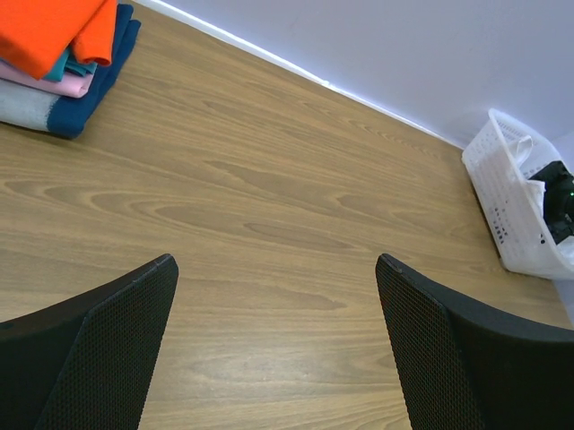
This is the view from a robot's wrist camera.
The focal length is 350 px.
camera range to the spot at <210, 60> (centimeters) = 48.8
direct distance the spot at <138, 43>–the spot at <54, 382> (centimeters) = 46.4
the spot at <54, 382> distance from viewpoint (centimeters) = 7.4
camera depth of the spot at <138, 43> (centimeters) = 43.5
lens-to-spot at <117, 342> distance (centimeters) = 9.9
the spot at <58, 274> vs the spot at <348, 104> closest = spot at <58, 274>
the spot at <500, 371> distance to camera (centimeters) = 6.3
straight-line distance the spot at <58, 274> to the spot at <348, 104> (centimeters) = 51.3
